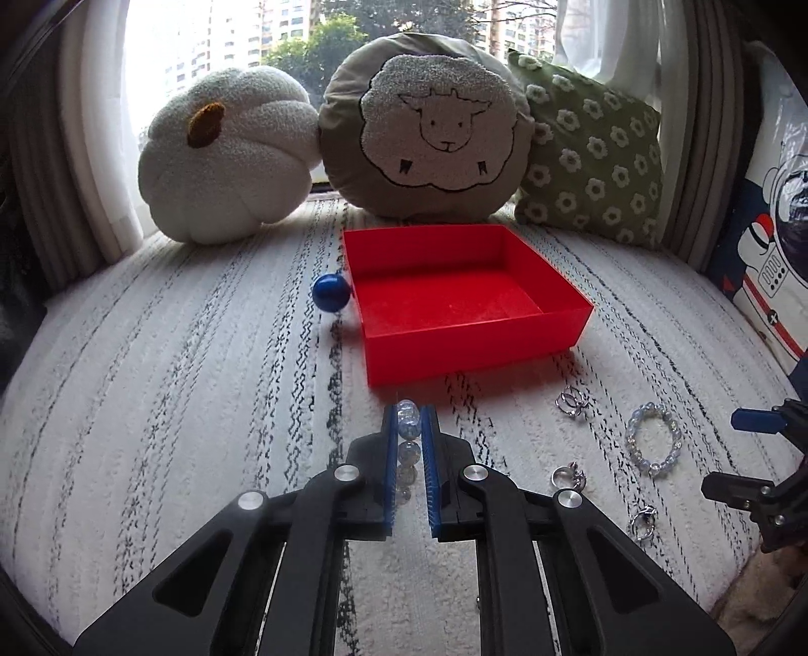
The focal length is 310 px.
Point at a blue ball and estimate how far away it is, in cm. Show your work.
Location: (331, 292)
Opposite edges: (322, 275), (340, 311)
Size in pixels = √((340 - 322)² + (311 - 275)²) = 40 px
Real size ≈ 3.5 cm
Distance from the camera = focal length × real size / size in pixels = 310 × 3.5 / 40 = 27.1 cm
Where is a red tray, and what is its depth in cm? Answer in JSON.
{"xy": [470, 354], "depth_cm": 22.8}
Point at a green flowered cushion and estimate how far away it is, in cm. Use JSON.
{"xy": [592, 151], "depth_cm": 41.8}
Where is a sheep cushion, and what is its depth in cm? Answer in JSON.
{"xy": [431, 126], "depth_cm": 37.1}
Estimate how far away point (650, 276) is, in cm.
41.6
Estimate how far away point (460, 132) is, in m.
0.378
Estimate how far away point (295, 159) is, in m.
0.394
